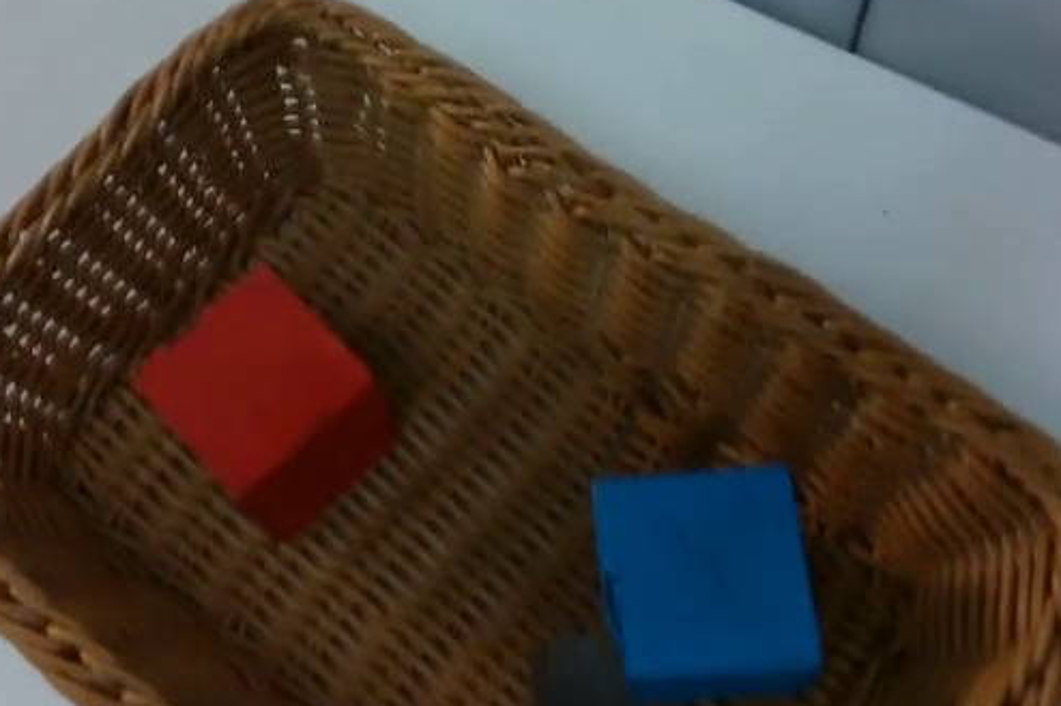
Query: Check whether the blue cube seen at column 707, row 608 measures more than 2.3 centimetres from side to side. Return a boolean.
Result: true
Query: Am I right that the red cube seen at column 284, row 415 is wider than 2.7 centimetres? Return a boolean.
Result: true
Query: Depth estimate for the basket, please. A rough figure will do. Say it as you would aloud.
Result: forty centimetres
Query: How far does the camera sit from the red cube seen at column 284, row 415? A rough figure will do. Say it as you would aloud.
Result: thirty-four centimetres
